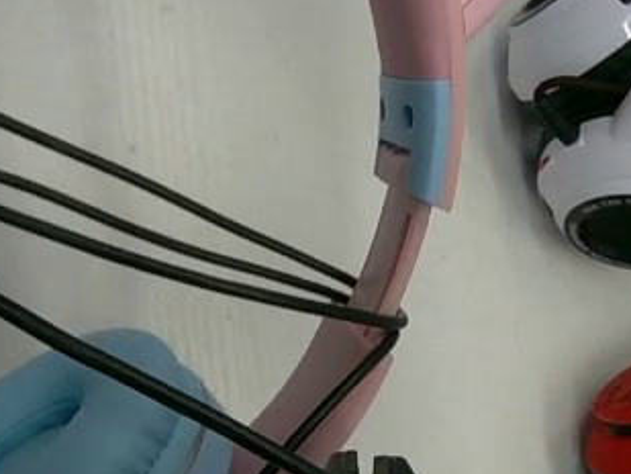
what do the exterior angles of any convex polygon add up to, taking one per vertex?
They add up to 360 degrees.
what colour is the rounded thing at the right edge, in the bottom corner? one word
Red
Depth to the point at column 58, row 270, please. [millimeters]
Approximately 320 millimetres.
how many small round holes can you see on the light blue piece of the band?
two
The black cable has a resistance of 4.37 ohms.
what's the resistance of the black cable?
4.37 ohms
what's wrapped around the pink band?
a black cable
